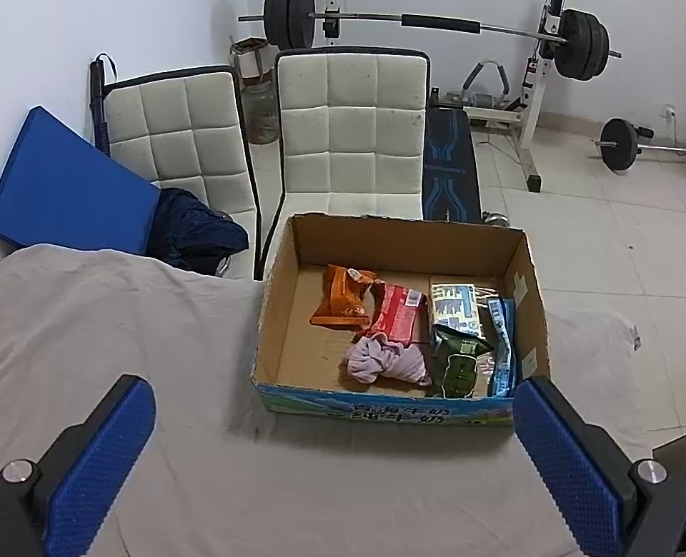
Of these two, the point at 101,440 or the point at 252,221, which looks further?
the point at 252,221

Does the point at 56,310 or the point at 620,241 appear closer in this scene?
the point at 56,310

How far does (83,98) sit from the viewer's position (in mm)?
883

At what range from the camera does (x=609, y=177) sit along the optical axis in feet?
6.448

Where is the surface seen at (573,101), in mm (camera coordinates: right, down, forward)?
(1282, -948, 2041)

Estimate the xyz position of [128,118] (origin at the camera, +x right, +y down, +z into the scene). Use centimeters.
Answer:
(-54.7, -40.1, 97.3)

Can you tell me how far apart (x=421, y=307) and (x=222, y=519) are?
397 mm

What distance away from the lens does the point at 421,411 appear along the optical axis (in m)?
0.480

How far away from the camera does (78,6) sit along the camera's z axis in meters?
0.761

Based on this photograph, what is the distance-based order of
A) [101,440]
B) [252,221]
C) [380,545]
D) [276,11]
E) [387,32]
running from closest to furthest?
[101,440] → [380,545] → [252,221] → [276,11] → [387,32]

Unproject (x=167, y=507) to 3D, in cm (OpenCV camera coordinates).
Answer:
(-21.1, 28.6, 45.8)

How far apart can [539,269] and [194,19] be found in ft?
5.356

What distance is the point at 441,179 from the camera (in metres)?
1.666

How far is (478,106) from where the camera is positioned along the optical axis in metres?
2.054

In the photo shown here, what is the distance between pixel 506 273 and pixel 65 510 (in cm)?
65.8

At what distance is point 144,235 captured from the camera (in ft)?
3.340

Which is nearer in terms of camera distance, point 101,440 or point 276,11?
point 101,440

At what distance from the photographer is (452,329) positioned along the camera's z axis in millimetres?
558

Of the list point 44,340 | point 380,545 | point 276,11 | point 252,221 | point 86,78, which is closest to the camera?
point 380,545

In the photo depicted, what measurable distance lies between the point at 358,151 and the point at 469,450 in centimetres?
86.8

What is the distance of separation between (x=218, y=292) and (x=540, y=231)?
4.923 feet

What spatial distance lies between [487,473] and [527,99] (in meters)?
1.938

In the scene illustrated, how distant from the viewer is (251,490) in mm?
480
